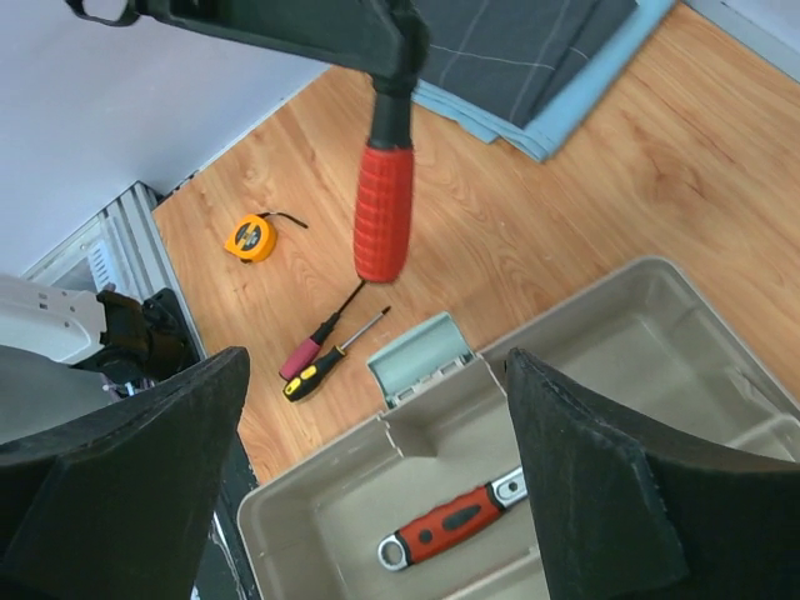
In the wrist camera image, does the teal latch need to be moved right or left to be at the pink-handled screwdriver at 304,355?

left

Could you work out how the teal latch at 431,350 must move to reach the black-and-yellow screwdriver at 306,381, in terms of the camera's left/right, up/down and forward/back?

left: 132 mm, down: 48 mm and forward: 117 mm

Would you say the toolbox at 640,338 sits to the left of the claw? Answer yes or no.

no

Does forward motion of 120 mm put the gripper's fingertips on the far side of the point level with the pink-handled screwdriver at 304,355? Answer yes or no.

no

